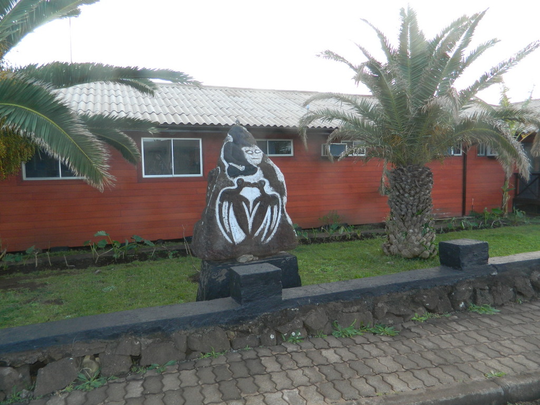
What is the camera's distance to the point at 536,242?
337 inches

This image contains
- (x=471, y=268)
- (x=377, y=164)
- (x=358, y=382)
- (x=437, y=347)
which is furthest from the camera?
(x=377, y=164)

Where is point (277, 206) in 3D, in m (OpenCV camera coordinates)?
(0.09, 0.05, 4.67)

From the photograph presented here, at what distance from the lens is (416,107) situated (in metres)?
6.32

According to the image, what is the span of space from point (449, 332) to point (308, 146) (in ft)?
22.6

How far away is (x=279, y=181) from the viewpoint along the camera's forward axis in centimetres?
473

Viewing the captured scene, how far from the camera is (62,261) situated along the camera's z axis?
24.5ft

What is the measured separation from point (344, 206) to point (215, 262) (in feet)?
22.6

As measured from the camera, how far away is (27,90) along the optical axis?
13.1ft

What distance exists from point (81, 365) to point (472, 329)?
3715 mm

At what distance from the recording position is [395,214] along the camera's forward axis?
23.4ft

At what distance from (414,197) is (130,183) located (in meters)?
5.94

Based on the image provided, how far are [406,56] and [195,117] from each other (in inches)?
185

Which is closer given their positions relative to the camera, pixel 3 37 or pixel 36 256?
pixel 3 37

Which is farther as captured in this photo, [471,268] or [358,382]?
[471,268]

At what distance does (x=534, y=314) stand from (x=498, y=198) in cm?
960

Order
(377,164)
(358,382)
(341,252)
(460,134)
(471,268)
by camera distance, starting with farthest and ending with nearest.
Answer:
(377,164) > (341,252) > (460,134) > (471,268) > (358,382)

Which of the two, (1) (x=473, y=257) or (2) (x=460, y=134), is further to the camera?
(2) (x=460, y=134)

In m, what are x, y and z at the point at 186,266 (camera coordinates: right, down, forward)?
(-1.50, 1.15, 7.07)

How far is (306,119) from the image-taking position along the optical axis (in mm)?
7438

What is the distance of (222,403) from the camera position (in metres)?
2.86

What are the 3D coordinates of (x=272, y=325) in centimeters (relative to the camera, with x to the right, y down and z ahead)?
(2, 117, 377)

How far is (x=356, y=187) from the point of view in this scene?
35.8 feet
